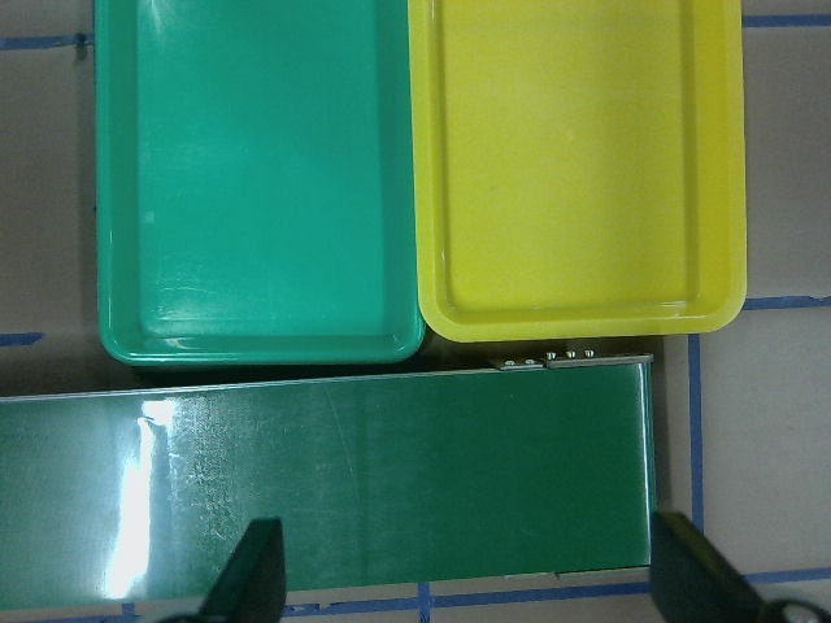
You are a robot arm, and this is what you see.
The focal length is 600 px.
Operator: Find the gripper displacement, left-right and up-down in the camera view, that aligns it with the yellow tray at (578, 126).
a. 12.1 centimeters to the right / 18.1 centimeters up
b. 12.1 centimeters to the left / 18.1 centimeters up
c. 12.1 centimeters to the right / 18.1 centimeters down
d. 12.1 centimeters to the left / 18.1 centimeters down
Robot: a. 12.1 centimeters to the right / 18.1 centimeters up
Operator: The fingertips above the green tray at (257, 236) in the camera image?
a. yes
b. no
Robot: b. no
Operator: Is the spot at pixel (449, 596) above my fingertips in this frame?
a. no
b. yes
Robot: a. no
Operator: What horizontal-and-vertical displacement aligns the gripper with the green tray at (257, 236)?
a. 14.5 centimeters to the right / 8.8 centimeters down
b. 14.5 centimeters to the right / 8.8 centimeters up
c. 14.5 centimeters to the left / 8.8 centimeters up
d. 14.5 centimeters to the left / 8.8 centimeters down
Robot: c. 14.5 centimeters to the left / 8.8 centimeters up
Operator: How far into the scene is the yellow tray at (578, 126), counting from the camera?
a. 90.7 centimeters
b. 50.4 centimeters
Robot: b. 50.4 centimeters
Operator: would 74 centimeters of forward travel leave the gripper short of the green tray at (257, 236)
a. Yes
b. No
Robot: b. No
